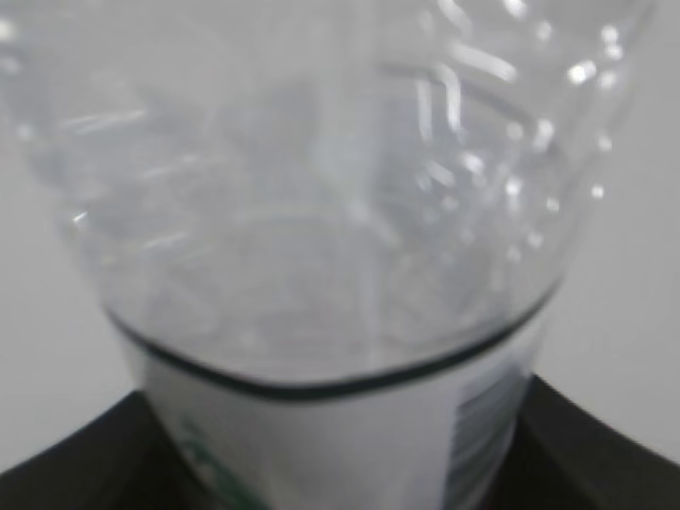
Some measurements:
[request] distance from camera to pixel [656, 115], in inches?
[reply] 9.4 in
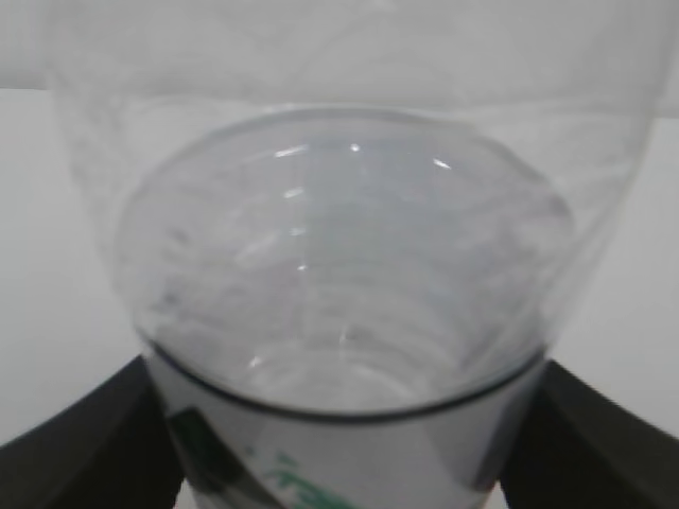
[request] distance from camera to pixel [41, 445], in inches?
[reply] 2.8 in
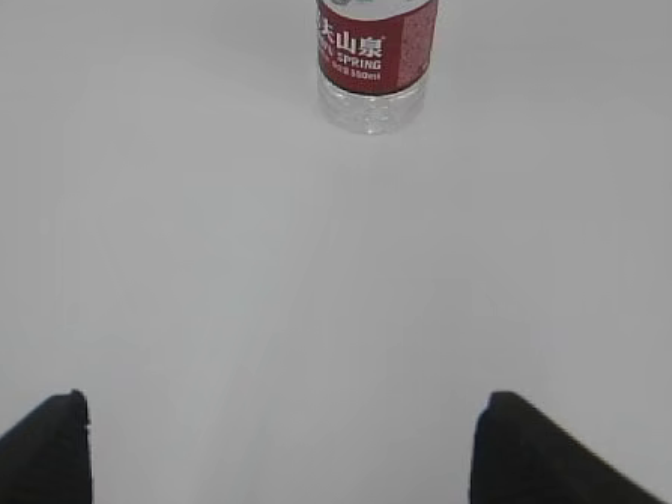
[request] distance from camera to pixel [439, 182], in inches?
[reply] 16.2 in
